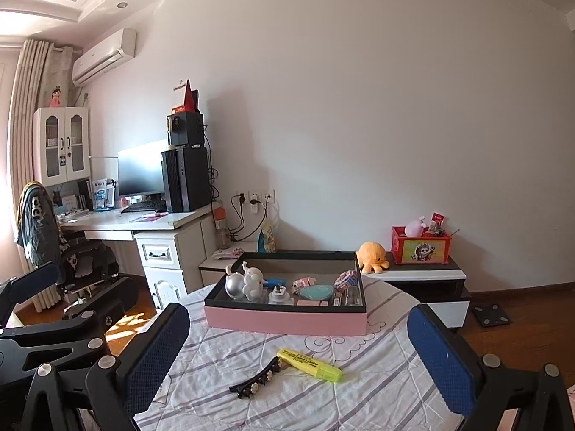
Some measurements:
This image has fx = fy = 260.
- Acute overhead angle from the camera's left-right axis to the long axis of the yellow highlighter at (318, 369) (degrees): 40
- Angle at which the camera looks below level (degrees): 13
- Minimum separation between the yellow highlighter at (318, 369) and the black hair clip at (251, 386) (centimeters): 1.2
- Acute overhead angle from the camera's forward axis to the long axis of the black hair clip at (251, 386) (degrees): 49
